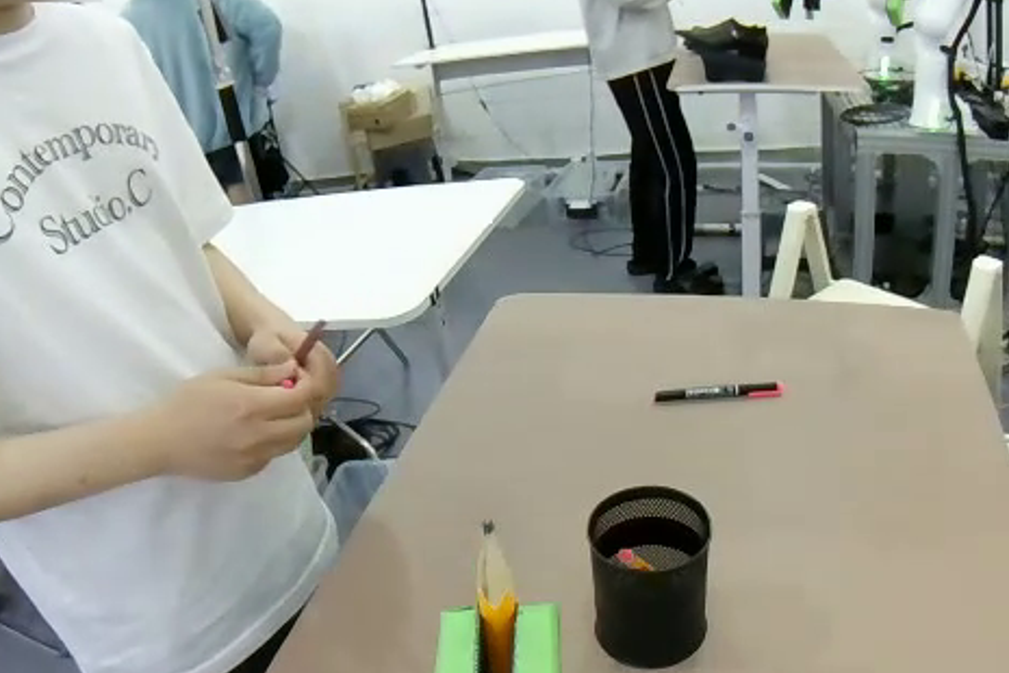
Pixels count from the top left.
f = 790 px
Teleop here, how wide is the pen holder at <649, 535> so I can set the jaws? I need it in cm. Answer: 7.4 centimetres.
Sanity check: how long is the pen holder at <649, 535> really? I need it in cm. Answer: 12.7 centimetres.
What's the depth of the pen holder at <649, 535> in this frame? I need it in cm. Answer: 55.1 centimetres.
